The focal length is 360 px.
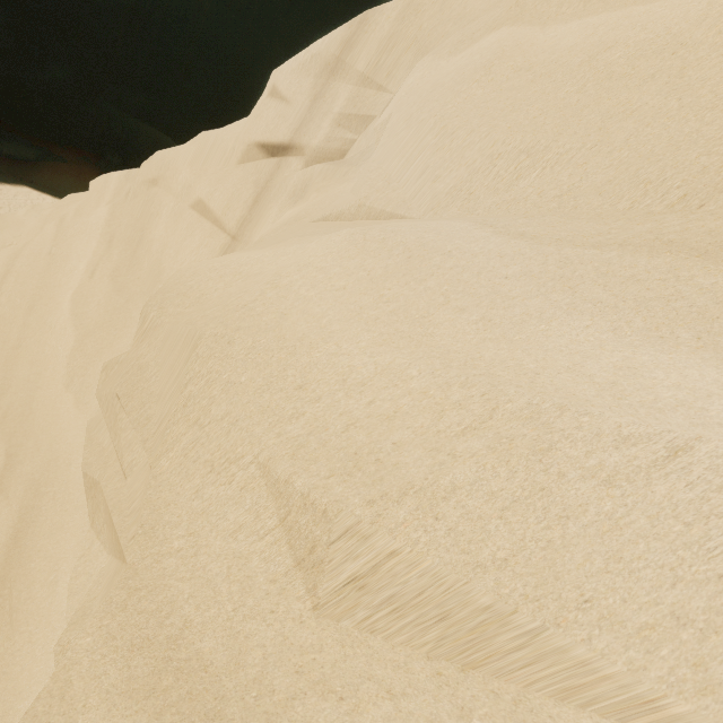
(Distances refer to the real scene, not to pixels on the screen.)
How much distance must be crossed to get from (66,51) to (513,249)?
3837cm

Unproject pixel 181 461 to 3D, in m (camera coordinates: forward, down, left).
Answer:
(1.79, 0.49, 0.89)

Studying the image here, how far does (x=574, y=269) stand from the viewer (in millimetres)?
1539

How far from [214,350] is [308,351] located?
554 mm

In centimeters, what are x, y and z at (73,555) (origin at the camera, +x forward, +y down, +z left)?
(495, 265, 393)

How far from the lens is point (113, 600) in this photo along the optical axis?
149 cm

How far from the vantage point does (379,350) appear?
148cm

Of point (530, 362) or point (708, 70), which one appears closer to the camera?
point (530, 362)

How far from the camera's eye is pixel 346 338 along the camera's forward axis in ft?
5.27

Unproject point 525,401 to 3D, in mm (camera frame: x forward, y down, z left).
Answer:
(1067, 118, -485)

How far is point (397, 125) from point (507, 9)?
167 centimetres

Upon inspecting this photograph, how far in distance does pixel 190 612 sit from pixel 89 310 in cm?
865

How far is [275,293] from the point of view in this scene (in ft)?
6.58

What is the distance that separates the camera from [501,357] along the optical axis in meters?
1.29

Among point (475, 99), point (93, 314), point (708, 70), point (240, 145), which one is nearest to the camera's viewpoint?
point (708, 70)

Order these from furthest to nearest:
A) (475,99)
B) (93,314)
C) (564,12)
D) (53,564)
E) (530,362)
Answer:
(93,314), (53,564), (564,12), (475,99), (530,362)

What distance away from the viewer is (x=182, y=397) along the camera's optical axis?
6.24 feet

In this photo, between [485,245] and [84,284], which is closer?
[485,245]

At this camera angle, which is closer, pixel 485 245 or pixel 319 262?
pixel 485 245

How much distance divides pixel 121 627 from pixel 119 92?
36301mm

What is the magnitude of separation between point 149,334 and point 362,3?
3953 cm

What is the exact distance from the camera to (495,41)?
11.0 feet

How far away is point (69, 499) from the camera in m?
5.74
